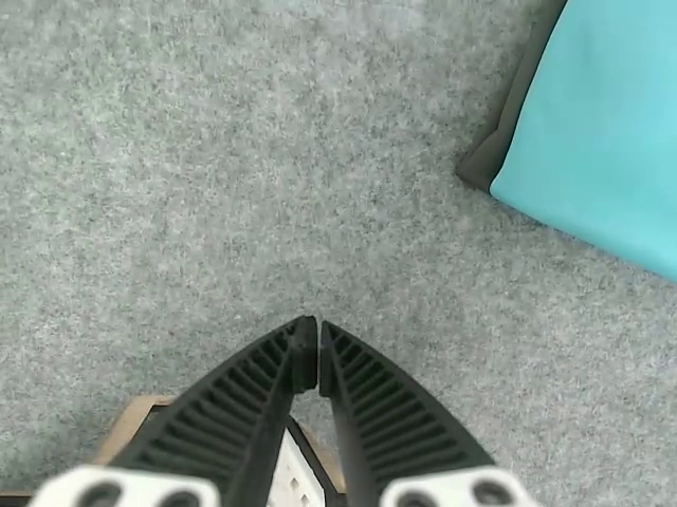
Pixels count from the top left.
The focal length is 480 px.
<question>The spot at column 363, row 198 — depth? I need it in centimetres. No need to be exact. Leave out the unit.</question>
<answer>23</answer>
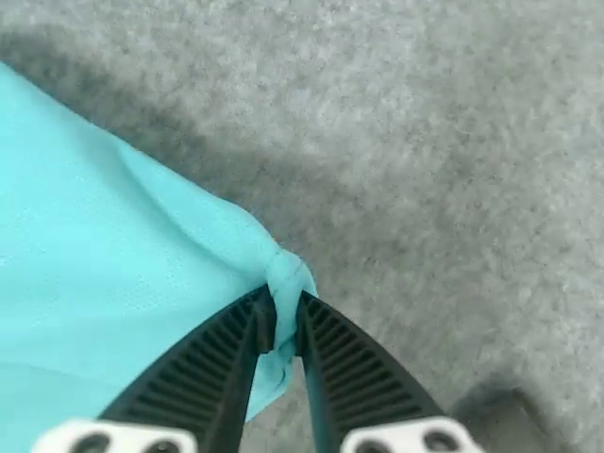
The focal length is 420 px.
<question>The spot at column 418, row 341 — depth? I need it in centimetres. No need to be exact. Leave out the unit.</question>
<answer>22</answer>
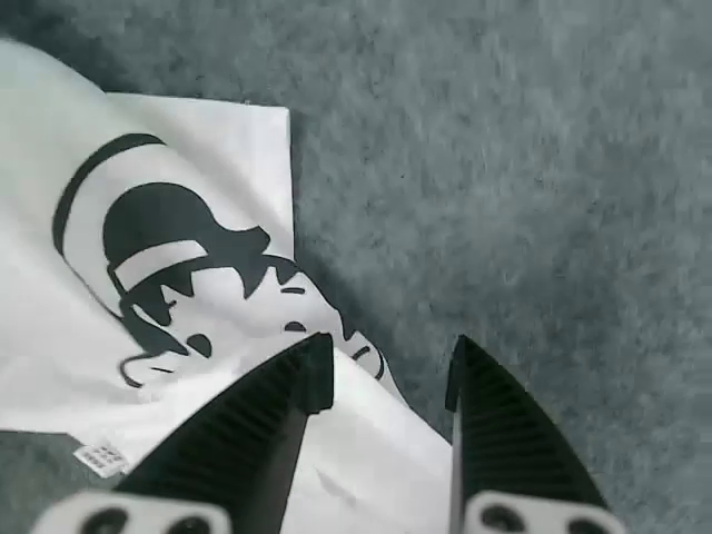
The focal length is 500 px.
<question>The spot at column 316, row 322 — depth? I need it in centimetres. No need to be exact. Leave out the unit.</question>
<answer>20</answer>
